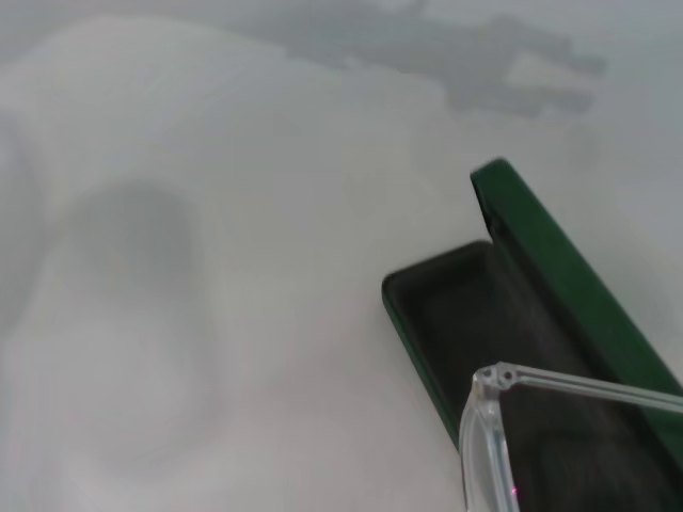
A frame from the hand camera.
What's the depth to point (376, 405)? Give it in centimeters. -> About 31.0 cm from the camera.
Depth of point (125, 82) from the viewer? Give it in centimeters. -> About 43.9 cm from the camera.
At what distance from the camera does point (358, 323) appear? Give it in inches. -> That's 13.2 in.
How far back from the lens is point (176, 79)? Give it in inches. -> About 17.2 in.
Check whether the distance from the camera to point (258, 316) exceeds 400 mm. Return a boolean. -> False
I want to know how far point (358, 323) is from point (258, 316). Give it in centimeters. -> I get 5.3 cm.
